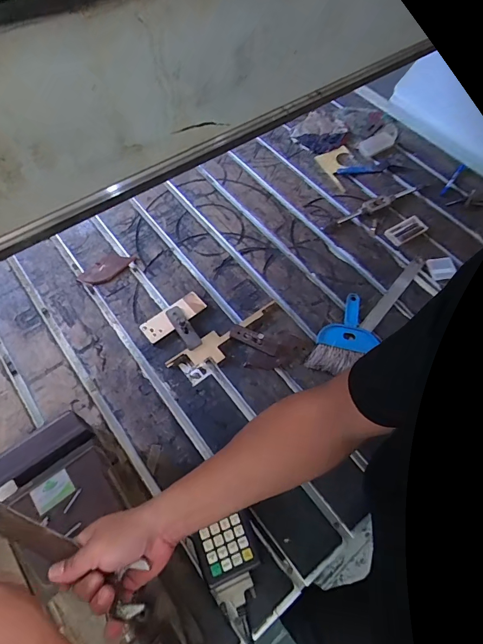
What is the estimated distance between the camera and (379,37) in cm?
60.9

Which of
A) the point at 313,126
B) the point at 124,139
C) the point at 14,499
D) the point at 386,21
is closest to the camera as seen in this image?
the point at 124,139

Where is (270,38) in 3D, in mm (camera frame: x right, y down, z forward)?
(37, -366, 471)

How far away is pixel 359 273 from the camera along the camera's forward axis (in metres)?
0.808

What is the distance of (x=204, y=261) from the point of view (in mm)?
809

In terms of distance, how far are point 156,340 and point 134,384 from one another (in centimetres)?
9.3

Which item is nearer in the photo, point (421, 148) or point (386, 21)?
point (386, 21)

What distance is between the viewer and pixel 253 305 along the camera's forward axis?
76.0cm

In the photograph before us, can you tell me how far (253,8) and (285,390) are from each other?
552 mm

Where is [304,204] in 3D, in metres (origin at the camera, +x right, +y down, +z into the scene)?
(0.155, -0.289, 0.897)

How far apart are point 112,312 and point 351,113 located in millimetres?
879

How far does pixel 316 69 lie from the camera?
61.9 cm

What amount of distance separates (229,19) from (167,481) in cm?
64.0

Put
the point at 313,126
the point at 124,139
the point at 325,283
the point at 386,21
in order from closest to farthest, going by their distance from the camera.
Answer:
the point at 124,139 < the point at 386,21 < the point at 325,283 < the point at 313,126

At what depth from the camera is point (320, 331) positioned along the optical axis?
71.8 cm

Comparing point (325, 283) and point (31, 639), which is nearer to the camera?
point (31, 639)

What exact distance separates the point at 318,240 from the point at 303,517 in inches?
22.49

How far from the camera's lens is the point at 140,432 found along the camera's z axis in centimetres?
62.7

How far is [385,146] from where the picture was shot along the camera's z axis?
1.003m

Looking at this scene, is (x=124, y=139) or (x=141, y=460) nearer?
(x=124, y=139)

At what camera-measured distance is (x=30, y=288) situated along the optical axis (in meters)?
0.757

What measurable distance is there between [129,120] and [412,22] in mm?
541

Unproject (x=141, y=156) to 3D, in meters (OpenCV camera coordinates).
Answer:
(-0.120, -0.200, 0.440)
